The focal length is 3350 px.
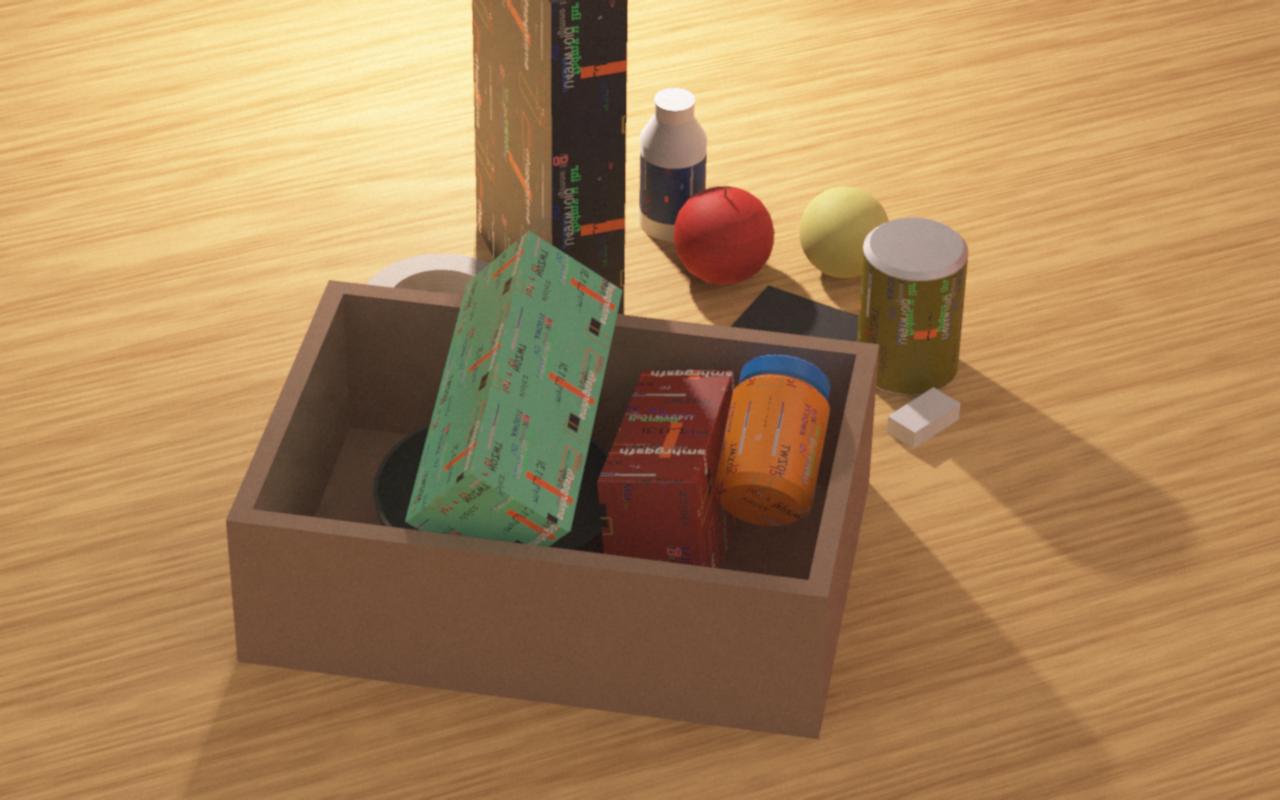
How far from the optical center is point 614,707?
84.07 inches

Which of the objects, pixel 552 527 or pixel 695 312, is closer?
pixel 552 527

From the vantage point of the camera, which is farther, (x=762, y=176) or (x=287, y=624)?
(x=762, y=176)

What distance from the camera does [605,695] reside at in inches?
83.87

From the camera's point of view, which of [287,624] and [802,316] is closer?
[287,624]

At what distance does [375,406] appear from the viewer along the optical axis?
7.683 ft

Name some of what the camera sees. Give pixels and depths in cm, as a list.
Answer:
- block (923,418): 235.5 cm
- box (669,471): 211.9 cm

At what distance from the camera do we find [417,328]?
2.293 meters

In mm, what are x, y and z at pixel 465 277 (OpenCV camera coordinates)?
(-129, -90, 2471)

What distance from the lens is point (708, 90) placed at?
106.72 inches

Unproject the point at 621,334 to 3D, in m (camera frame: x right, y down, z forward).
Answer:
(-0.013, -0.044, 2.264)

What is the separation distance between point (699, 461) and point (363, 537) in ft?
0.720

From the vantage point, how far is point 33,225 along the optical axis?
100.42 inches

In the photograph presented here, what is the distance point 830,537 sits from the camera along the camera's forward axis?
209.1 centimetres

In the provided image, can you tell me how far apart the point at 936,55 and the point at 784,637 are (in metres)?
0.823

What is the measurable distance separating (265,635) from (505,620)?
0.163 m

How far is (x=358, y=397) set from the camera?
2.340 meters

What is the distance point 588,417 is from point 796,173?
542 mm
